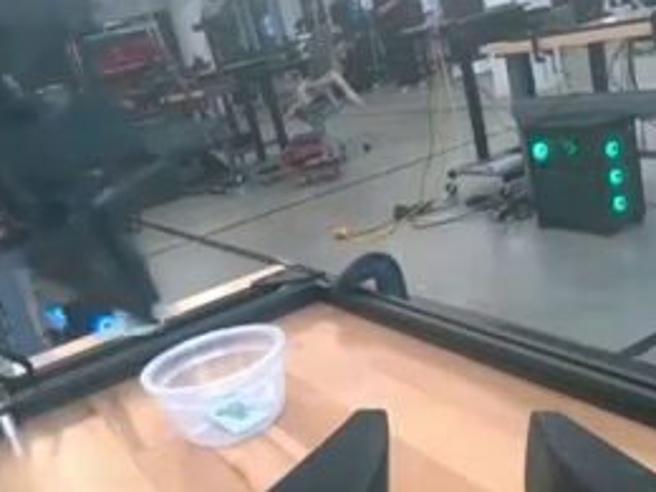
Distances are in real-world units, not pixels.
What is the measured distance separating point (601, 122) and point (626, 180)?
261 mm

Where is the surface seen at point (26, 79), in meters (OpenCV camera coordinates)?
(-0.164, -0.090, 0.469)

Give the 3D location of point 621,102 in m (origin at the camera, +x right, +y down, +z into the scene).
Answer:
(1.233, -0.599, 3.403)

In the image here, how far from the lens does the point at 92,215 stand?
49.0cm

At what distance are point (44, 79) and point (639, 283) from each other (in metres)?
2.647

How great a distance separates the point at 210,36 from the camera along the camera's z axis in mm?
4841

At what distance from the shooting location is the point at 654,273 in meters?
2.862

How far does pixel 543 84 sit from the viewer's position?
4.015m

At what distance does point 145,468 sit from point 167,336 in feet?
0.813

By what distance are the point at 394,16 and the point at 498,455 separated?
464.8 centimetres

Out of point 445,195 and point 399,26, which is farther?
point 399,26

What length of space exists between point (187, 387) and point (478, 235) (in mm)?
3360

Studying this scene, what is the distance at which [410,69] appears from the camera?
194.14 inches

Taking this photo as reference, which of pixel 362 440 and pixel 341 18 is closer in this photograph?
pixel 362 440

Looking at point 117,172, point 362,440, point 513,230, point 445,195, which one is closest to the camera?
point 362,440

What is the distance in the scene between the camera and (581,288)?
291.3 centimetres

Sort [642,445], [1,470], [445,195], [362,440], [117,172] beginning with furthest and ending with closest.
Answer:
[445,195], [1,470], [117,172], [642,445], [362,440]

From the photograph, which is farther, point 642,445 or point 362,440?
point 642,445

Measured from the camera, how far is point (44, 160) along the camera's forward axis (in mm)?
480

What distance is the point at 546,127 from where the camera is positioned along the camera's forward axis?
352.9cm

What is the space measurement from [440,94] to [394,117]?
30.4 centimetres

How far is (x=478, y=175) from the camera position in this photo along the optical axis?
14.538ft

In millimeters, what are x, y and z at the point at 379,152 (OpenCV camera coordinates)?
(314, -540, 4872)
